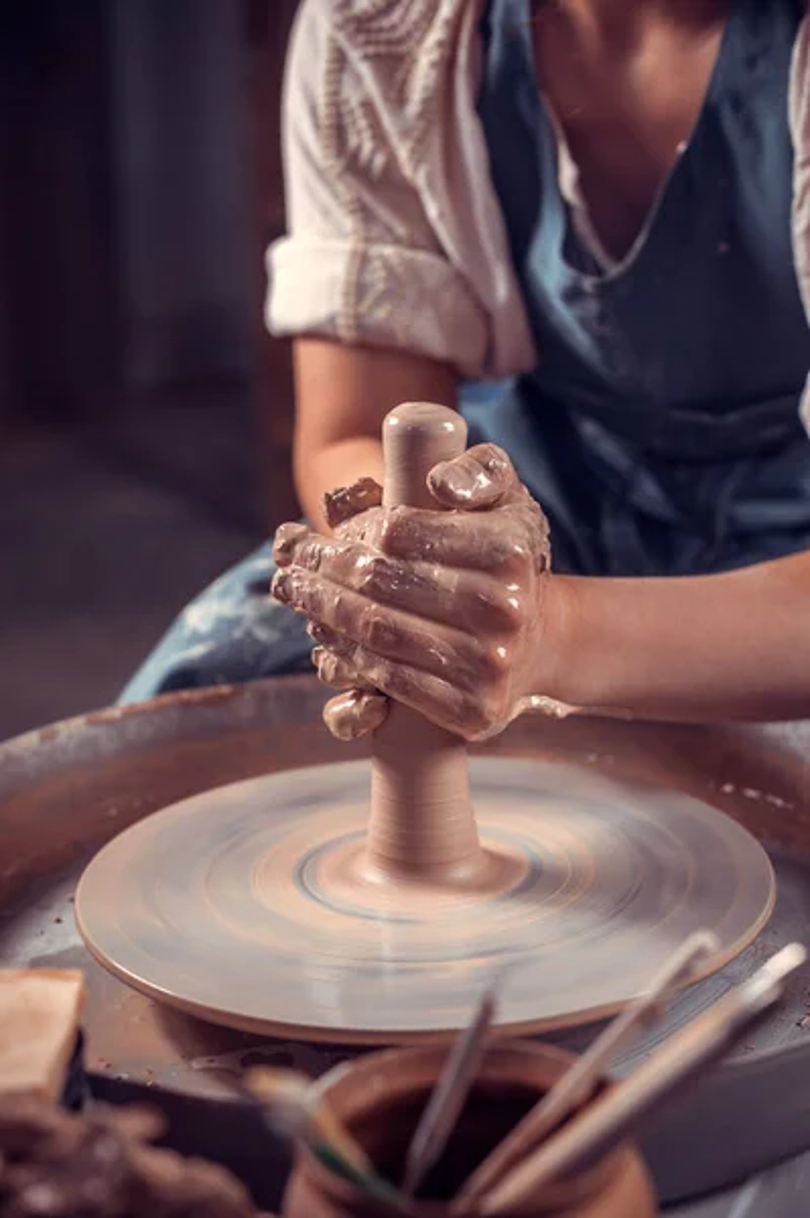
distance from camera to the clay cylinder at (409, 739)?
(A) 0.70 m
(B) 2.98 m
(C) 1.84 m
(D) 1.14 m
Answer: (D) 1.14 m
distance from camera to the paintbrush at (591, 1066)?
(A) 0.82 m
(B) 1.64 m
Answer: (A) 0.82 m
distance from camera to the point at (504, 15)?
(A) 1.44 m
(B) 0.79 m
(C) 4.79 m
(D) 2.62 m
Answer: (A) 1.44 m
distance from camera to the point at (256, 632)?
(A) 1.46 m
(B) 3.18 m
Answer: (A) 1.46 m
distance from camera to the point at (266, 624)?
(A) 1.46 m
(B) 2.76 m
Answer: (A) 1.46 m
